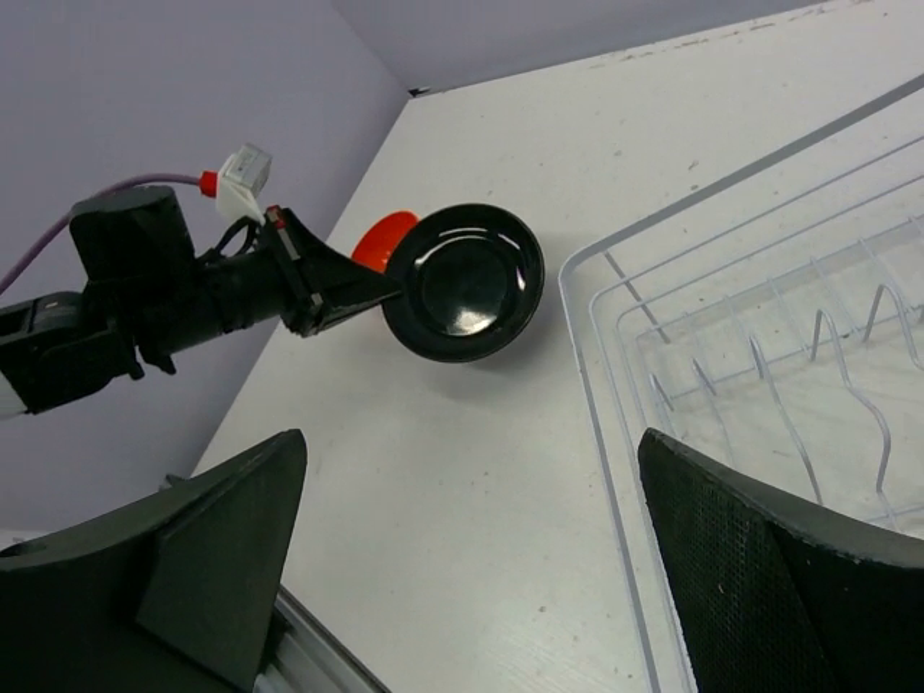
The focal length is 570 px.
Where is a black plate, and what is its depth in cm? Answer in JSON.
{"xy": [469, 270], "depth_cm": 51.0}
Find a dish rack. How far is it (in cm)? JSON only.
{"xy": [748, 328], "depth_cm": 41.0}
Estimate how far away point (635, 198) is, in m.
0.533
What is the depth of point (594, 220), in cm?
55.4
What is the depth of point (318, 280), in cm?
46.1
